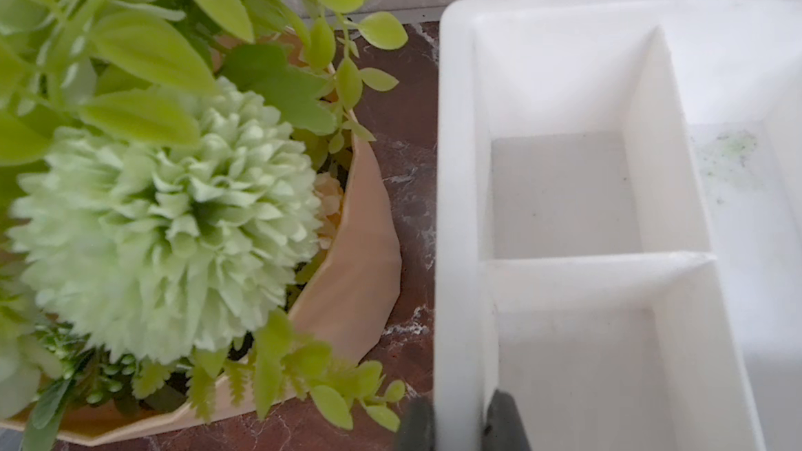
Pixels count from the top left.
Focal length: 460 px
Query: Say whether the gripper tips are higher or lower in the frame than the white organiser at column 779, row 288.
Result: lower
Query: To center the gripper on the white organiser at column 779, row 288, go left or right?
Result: right
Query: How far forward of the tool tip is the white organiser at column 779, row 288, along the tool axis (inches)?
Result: 2.0 in
